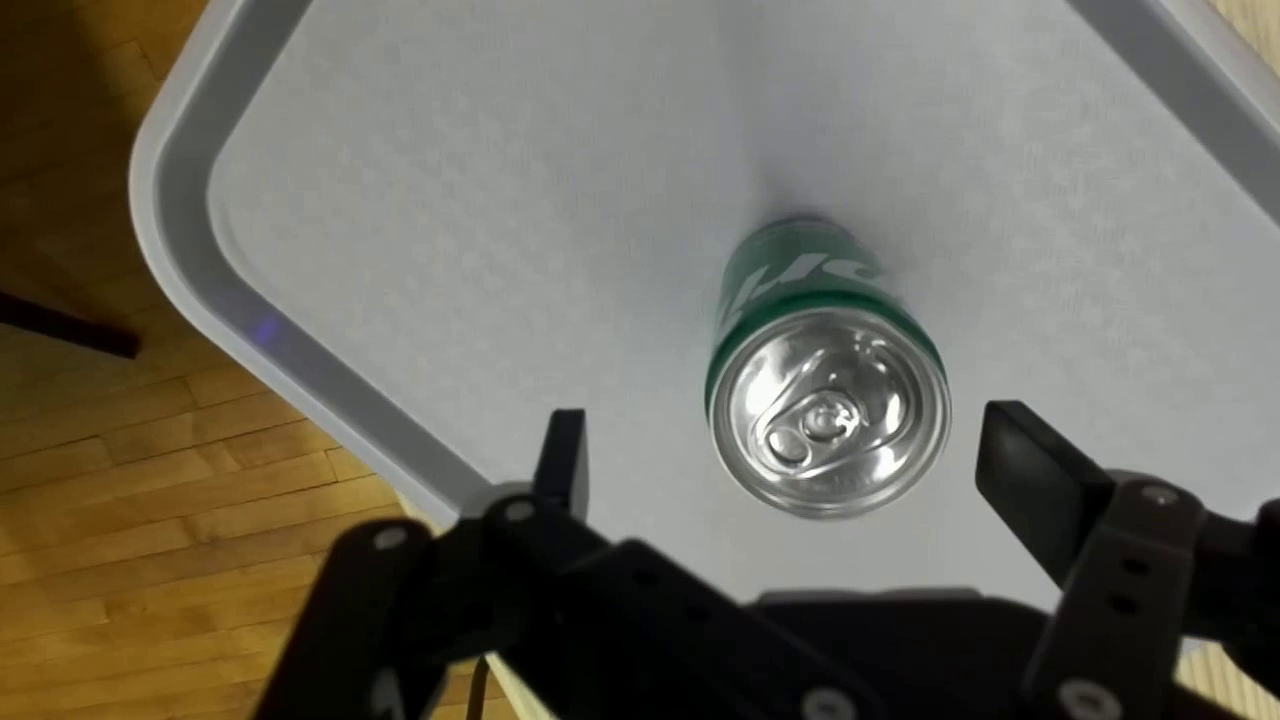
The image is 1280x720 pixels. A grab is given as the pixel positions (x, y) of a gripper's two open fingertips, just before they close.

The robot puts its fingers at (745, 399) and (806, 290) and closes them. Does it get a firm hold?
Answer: No

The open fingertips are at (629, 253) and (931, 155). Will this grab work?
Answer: No

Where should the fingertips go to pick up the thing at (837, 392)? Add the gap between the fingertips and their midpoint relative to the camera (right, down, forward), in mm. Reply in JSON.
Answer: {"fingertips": [[676, 402], [966, 333]], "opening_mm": 77, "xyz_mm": [45, 5, 194]}

